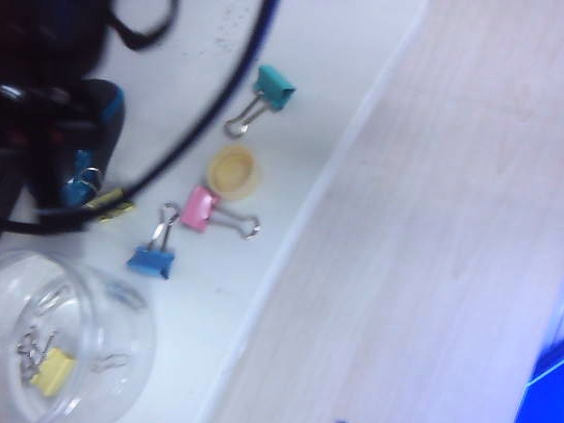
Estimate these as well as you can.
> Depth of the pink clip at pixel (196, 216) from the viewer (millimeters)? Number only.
292
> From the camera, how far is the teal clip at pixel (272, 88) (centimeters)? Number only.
29.7
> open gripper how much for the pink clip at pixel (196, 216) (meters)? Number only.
0.017
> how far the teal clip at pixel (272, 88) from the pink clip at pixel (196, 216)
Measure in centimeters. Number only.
9.4
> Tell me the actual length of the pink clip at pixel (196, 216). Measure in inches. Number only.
1.0
